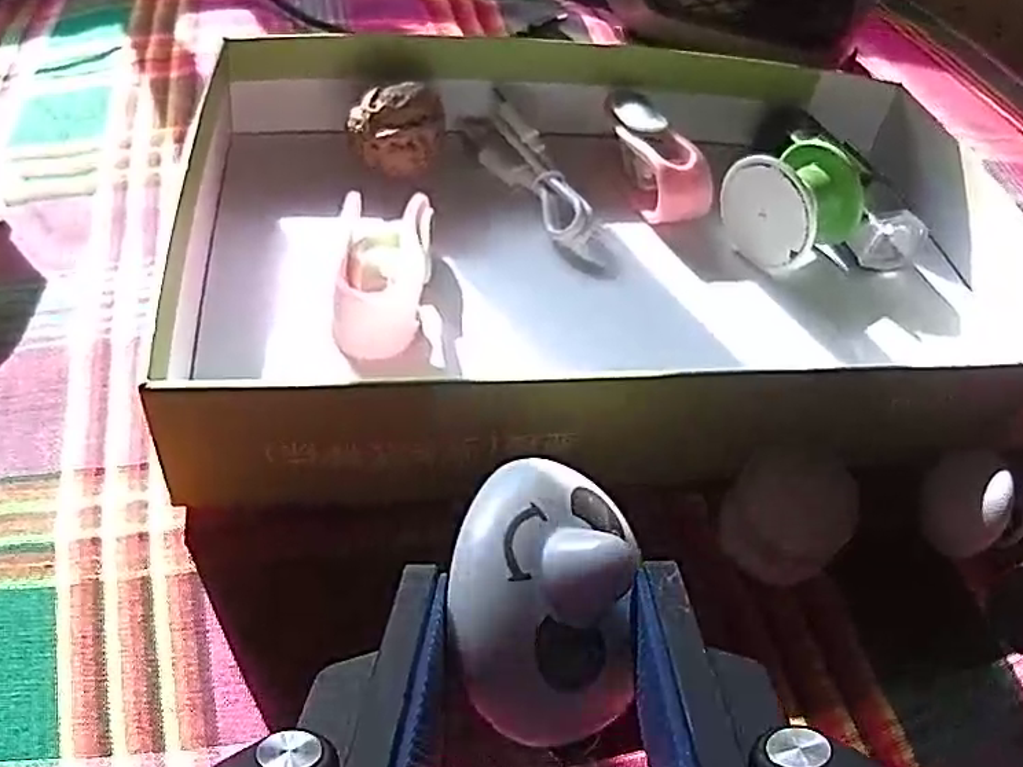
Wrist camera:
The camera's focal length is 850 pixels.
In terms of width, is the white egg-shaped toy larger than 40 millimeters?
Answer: Nope
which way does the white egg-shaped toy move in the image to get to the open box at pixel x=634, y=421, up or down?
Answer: up
